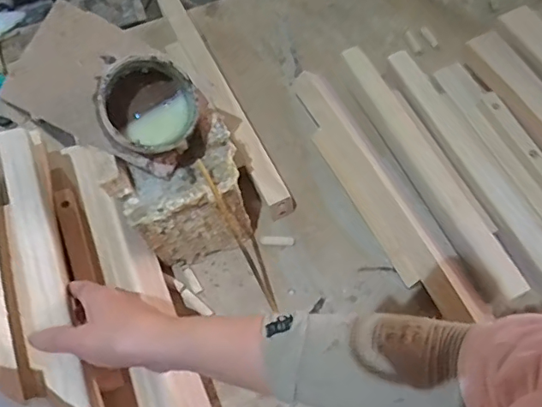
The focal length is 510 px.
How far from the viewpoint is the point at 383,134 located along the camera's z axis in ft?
2.117

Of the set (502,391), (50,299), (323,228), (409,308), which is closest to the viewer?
(502,391)

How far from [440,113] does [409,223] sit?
0.515ft

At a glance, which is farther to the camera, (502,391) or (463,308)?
(463,308)

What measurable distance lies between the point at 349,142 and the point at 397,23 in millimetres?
258

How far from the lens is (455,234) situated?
56.1 centimetres

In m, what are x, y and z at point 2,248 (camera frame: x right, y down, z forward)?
(-0.243, 0.041, 0.501)

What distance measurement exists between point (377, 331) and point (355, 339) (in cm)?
1.6

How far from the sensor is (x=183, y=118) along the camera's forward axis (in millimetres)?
515

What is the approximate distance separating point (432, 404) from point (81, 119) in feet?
1.286

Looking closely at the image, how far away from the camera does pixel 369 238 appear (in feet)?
1.948

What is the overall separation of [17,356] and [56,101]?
22.5cm

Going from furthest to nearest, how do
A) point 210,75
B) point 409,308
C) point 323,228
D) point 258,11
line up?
point 258,11, point 210,75, point 323,228, point 409,308

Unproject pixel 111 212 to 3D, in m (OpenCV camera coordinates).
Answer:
(-0.168, 0.009, 0.573)

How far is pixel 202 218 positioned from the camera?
0.532m

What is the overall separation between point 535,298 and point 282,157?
0.350m

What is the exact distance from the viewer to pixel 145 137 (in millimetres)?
508

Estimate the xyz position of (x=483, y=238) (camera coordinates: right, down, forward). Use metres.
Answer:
(0.230, 0.038, 0.535)

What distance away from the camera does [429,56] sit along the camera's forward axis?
727mm

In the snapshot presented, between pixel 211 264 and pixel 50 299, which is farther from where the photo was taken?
pixel 211 264

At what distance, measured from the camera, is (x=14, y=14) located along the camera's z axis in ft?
2.727

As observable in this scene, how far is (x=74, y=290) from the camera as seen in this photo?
1.598 feet

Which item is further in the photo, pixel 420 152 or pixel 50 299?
pixel 420 152
